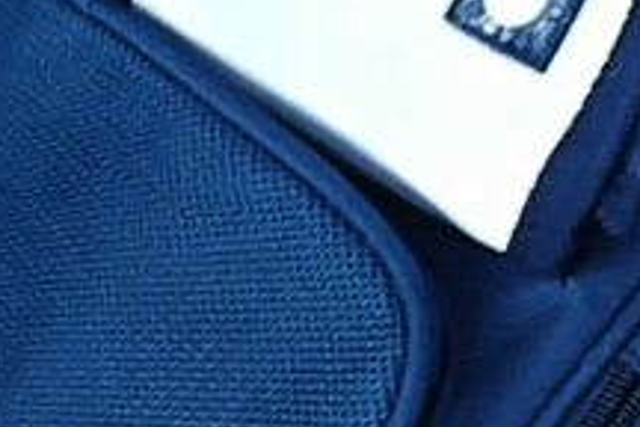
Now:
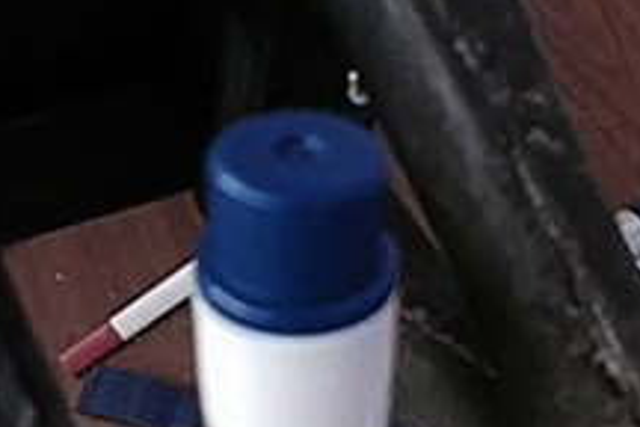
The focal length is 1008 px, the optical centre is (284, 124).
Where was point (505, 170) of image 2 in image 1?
moved
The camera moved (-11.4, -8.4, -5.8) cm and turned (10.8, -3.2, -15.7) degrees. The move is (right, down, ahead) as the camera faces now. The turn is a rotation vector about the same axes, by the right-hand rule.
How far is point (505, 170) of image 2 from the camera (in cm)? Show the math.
In image 1: it moved, so can't triangulate
Depth ≈ 7.0 cm
